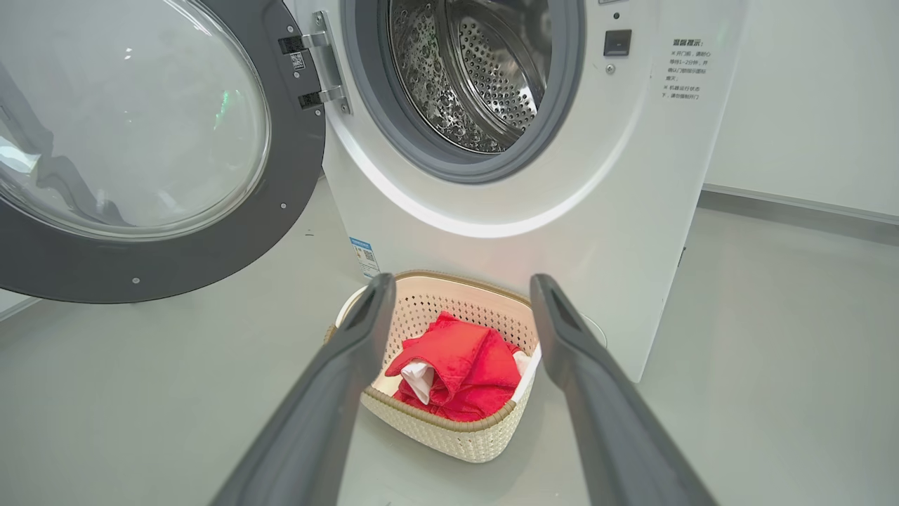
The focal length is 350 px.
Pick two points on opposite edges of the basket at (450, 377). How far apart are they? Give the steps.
Actual size: about 24.1 cm
Edges: (430, 447), (478, 281)
Size in the image = sqrt((478 - 430)^2 + (447 - 281)^2) = 173 px
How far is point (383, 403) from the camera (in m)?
0.430
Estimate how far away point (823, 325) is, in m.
0.553
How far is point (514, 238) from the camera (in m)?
0.460
